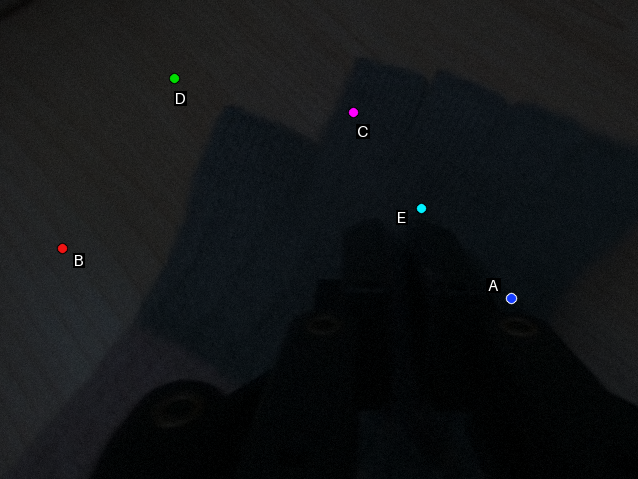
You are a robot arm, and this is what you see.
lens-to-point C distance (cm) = 12
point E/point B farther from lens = point B
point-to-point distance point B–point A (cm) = 12
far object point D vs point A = point D
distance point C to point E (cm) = 4
